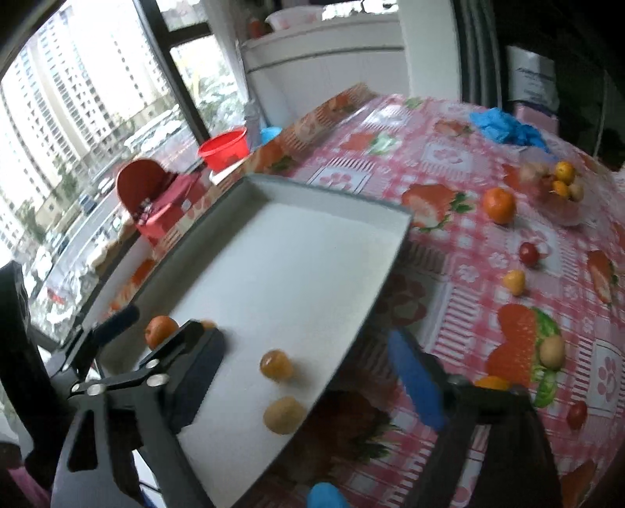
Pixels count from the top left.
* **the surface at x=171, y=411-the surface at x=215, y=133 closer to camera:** The surface at x=171, y=411
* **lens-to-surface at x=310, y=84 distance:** 1255 millimeters
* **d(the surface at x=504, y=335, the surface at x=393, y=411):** 107 millimeters
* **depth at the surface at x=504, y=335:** 136 millimeters
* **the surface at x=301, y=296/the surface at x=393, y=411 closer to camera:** The surface at x=393, y=411
